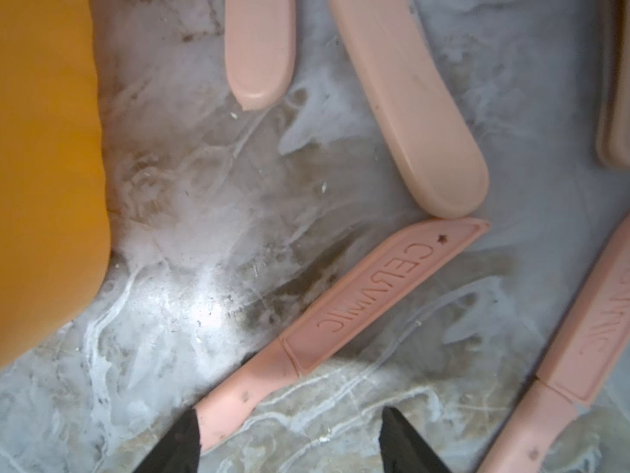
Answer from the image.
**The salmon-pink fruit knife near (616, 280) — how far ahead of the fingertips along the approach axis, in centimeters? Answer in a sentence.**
The forward distance from the fingertips along the tool axis to the salmon-pink fruit knife near (616, 280) is 2.5 centimeters.

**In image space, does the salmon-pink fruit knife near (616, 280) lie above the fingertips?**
Yep.

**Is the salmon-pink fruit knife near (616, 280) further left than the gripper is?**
nope

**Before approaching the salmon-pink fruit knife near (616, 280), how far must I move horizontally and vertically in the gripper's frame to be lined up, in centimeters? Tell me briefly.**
Move 11.1 centimeters right and 3.7 centimeters up.

